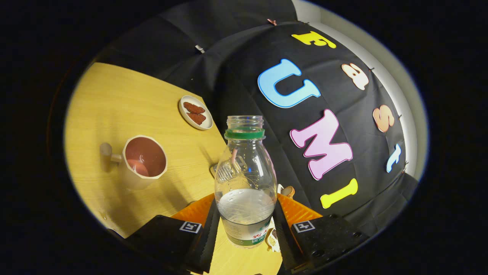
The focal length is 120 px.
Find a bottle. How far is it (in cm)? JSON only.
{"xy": [244, 173], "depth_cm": 9.7}
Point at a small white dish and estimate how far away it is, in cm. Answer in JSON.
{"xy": [207, 123], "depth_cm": 56.6}
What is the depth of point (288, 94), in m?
0.585
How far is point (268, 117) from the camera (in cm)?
62.1
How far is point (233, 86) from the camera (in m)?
0.660
